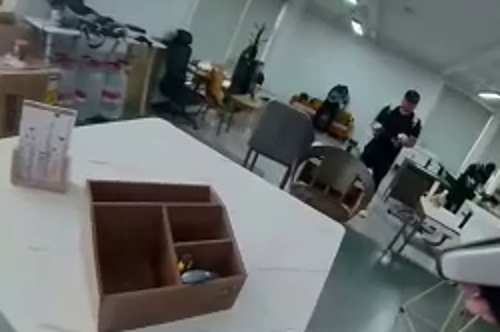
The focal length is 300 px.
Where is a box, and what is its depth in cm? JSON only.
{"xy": [145, 227], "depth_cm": 39.0}
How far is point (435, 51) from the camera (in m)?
4.432
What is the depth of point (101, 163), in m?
0.608
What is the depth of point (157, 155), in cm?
74.5
